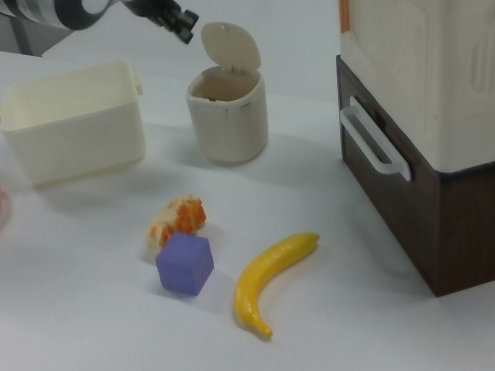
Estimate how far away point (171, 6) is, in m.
0.98
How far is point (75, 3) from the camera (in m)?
0.79
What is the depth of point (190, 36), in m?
1.08
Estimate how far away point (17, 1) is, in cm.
82.0
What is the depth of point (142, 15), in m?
0.97
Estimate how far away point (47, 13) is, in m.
0.80
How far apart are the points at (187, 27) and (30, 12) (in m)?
0.25
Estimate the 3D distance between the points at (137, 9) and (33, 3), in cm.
18.4
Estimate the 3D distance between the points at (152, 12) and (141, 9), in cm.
1.8
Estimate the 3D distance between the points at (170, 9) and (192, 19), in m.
0.04
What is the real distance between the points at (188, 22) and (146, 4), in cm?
7.3
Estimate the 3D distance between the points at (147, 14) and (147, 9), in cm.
1.3
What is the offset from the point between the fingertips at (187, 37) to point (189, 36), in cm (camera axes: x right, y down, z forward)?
0.5, 0.0, -1.6
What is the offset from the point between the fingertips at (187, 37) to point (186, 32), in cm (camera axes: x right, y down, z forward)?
0.5, 0.2, -7.7
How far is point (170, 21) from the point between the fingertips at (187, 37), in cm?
8.6
